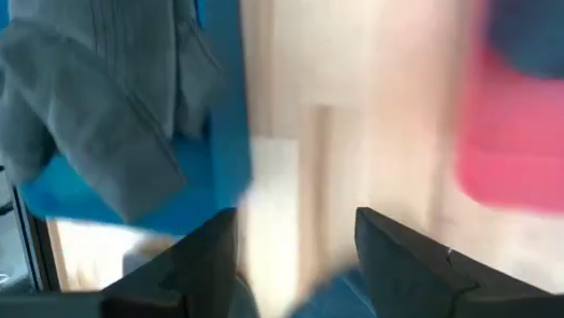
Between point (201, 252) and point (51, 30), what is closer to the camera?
point (201, 252)

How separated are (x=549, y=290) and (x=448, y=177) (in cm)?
9.2

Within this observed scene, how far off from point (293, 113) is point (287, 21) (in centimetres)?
6.1

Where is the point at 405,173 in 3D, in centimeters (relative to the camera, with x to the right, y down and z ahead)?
(8.0, 0.9, 23.0)

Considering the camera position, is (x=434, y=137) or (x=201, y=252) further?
(x=434, y=137)

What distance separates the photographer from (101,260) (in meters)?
0.346

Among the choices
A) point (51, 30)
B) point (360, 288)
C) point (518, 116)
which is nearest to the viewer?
point (51, 30)

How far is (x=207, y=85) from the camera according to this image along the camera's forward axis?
0.669 ft

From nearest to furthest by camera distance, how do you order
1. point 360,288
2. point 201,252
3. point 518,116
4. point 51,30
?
point 201,252
point 51,30
point 518,116
point 360,288

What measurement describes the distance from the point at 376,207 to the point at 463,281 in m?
0.181

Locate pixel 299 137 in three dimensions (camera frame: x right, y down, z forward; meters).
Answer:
(0.012, -0.015, 0.246)

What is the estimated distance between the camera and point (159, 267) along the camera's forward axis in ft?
0.217

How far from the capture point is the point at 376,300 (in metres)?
0.092

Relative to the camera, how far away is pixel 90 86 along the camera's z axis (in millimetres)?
174

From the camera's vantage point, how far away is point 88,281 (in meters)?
0.362

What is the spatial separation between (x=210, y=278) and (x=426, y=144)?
0.186 meters

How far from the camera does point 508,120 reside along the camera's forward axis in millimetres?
203

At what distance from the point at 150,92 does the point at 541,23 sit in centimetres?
20.9

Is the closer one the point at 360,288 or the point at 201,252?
the point at 201,252

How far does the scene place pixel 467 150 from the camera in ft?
0.702

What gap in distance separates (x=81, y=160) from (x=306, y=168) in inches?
5.60

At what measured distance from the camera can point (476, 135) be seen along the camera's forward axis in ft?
0.691

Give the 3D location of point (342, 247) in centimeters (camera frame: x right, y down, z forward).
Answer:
(4.4, 6.5, 25.6)
